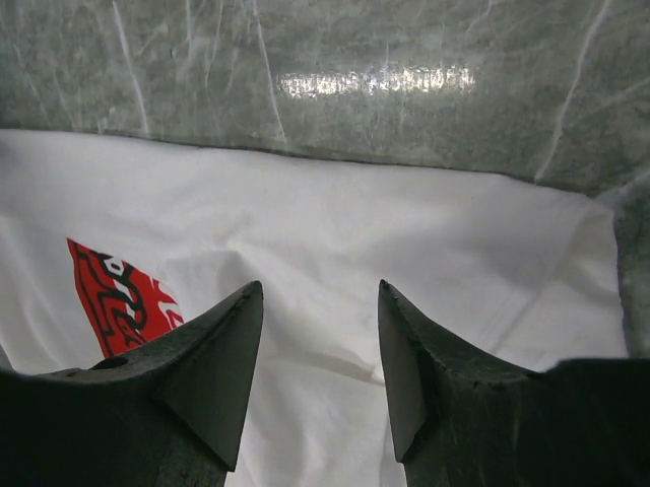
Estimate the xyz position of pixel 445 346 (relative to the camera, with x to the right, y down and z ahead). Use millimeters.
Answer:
(24, 23, 86)

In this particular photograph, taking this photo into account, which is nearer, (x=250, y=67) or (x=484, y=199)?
(x=484, y=199)

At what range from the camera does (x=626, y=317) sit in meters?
0.163

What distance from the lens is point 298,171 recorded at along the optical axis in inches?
8.57

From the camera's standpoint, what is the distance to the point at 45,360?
0.491 metres

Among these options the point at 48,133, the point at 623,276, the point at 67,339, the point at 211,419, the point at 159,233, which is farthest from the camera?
the point at 67,339

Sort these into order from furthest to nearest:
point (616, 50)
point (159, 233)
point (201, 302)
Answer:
1. point (159, 233)
2. point (201, 302)
3. point (616, 50)

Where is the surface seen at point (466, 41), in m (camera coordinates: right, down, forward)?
(0.053, -0.080, 0.158)

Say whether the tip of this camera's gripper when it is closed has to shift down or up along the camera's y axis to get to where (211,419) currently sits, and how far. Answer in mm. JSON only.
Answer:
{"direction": "down", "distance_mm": 21}

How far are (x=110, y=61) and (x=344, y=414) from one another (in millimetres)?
269

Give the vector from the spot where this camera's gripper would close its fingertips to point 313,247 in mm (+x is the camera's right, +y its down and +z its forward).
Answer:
(-6, -15, 81)

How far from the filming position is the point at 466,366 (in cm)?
7.3

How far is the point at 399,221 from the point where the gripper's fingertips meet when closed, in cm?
6.8

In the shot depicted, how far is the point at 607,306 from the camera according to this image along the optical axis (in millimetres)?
165

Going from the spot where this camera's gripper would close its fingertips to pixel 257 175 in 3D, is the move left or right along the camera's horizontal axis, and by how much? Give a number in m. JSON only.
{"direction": "left", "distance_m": 0.038}

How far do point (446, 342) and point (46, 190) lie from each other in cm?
40.2

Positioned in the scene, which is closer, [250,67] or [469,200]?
[469,200]

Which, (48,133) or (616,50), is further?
(48,133)

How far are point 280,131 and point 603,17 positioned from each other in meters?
0.146

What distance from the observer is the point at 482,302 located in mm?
191

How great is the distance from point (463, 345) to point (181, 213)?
23.2 cm

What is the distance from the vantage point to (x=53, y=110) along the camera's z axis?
31.4 centimetres

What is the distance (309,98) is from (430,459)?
17.2cm

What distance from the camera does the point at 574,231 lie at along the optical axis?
0.530 feet

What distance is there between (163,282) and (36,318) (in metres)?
0.290

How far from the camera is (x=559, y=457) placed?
35 millimetres

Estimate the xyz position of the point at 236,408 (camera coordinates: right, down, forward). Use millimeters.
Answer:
(-27, 46, 109)
